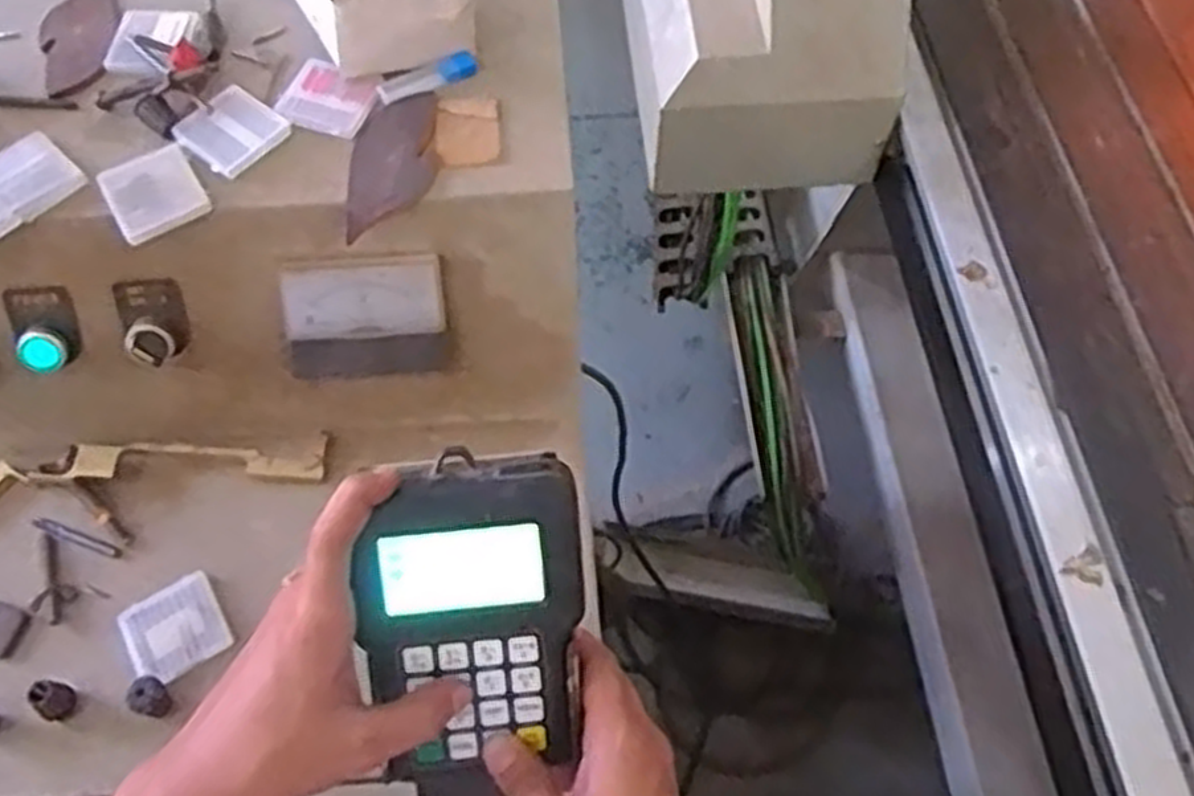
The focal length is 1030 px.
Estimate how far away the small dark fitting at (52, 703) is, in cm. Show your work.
Endpoints: (27, 699), (79, 699)
Physical span ≈ 3.0 cm
Apparent span = 79 - 27 = 52 px
Depth = focal length × physical span / apparent span = 1030 × 3.0 / 52 = 59.4 cm
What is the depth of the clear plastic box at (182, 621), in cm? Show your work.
Endpoints: (128, 657), (221, 605)
Physical span ≈ 6.5 cm
Apparent span = √((221 - 128)² + (657 - 605)²) = 107 px
Depth = focal length × physical span / apparent span = 1030 × 6.5 / 107 = 62.6 cm
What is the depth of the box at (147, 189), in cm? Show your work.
Endpoints: (110, 213), (196, 174)
Physical span ≈ 5.7 cm
Apparent span = √((196 - 110)² + (213 - 174)²) = 94 px
Depth = focal length × physical span / apparent span = 1030 × 5.7 / 94 = 62.5 cm
